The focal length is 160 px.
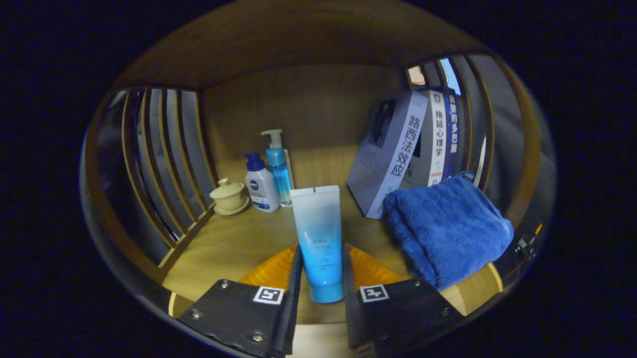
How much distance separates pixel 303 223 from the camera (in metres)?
0.12

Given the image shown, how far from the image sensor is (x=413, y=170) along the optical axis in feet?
0.94

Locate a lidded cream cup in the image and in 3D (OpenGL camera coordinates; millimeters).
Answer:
(229, 196), at (-198, -27, -306)

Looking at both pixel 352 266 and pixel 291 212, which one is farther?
pixel 291 212

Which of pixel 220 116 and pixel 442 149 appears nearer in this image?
pixel 442 149

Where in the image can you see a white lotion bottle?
(261, 186)

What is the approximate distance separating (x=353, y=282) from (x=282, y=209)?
0.29 meters

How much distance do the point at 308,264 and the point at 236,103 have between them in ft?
1.35

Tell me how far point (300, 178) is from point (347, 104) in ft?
0.80

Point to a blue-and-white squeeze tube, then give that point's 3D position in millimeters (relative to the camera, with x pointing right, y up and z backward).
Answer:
[318, 238], at (-3, -48, -121)

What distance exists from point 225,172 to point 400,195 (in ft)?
1.36

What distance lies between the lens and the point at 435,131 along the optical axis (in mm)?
204

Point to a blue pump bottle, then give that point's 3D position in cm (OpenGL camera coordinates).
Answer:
(278, 166), at (-8.8, 4.4, -32.0)

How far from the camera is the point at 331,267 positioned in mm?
120

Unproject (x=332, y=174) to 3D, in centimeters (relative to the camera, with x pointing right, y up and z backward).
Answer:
(2.5, 3.3, -41.9)

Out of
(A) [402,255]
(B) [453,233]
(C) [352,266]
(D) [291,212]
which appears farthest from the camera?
(D) [291,212]

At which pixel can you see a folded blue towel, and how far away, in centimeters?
(448, 228), 14.3 centimeters

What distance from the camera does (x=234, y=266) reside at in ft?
0.63

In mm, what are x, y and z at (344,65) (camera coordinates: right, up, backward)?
(53, 336, -290)

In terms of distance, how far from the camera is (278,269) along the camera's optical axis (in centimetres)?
9.6

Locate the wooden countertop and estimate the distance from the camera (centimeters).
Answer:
(233, 248), 23.1 centimeters

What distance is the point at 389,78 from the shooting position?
1.010ft

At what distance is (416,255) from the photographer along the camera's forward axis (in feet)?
0.48
